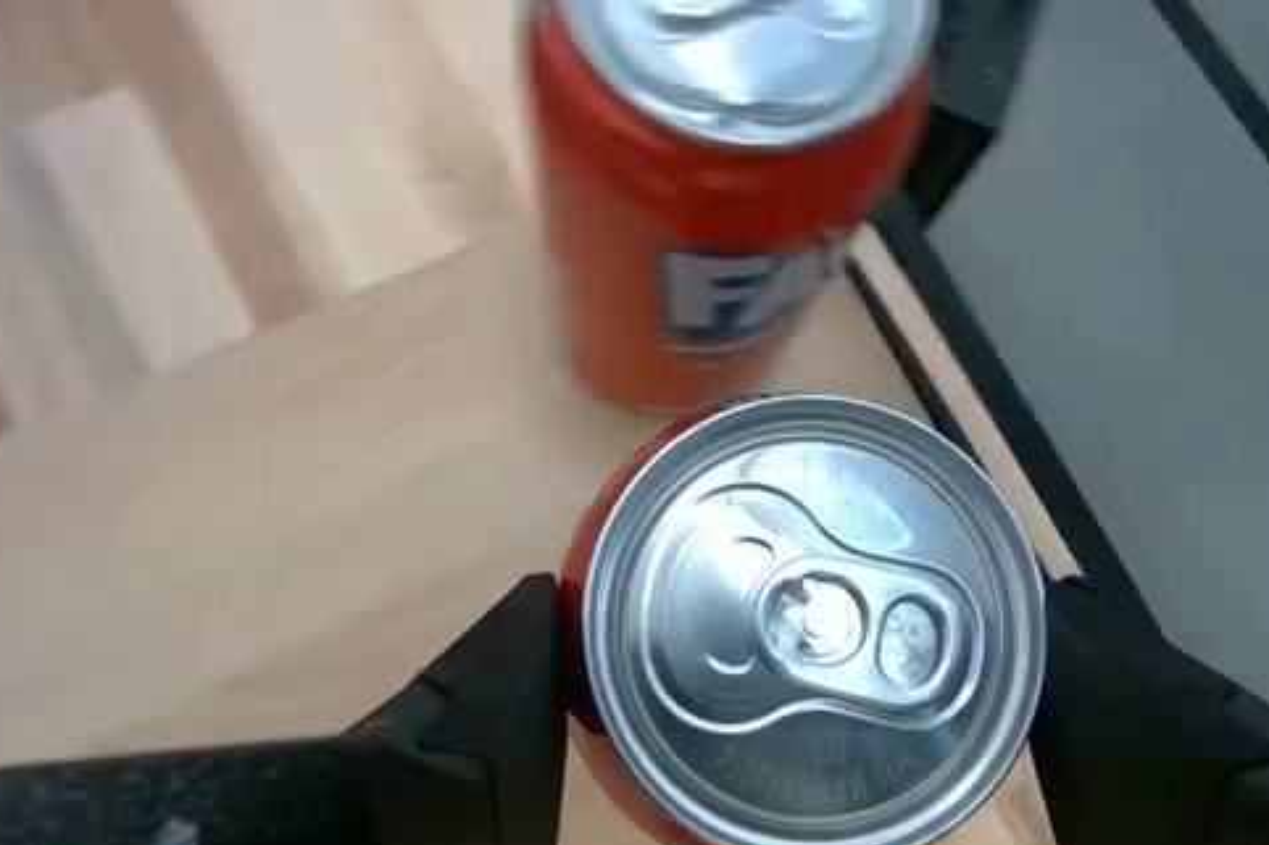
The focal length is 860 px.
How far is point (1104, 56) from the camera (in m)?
1.400
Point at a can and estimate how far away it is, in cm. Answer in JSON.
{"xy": [727, 109], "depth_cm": 11.2}
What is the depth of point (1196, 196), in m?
1.370
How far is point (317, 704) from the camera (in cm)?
19.5
